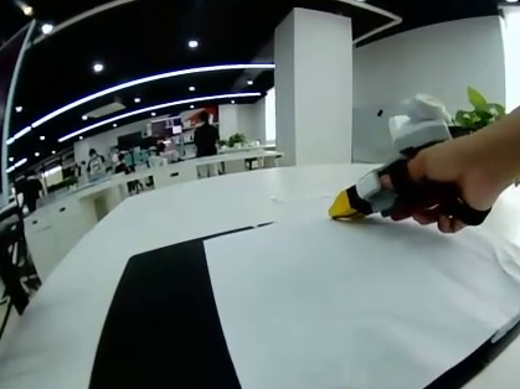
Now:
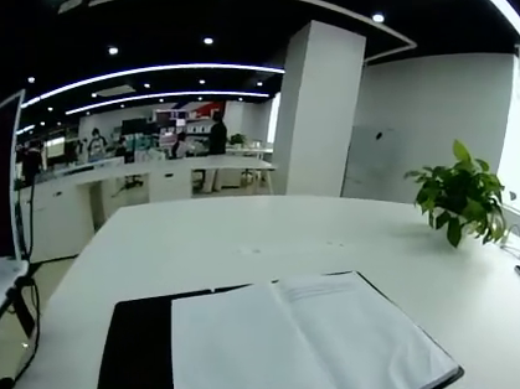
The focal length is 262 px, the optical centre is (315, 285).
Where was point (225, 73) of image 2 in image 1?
[214, 76]
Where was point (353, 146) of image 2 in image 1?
[354, 129]
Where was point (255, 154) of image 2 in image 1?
[257, 149]
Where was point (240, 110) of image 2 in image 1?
[233, 113]
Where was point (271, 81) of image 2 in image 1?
[261, 78]
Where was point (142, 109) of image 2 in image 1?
[135, 125]
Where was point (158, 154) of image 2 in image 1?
[159, 159]
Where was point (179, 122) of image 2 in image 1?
[175, 129]
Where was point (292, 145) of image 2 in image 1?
[295, 132]
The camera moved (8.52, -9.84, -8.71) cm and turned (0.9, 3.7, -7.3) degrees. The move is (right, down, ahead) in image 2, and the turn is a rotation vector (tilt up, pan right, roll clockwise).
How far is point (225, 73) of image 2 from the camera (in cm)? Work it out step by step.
Match in image 1: (214, 76)
Lens distortion: too large to triangulate
Estimated depth ≈ 433.0 cm
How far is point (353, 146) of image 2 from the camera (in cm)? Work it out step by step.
Match in image 1: (354, 129)
Lens distortion: too large to triangulate
Estimated depth ≈ 353.0 cm
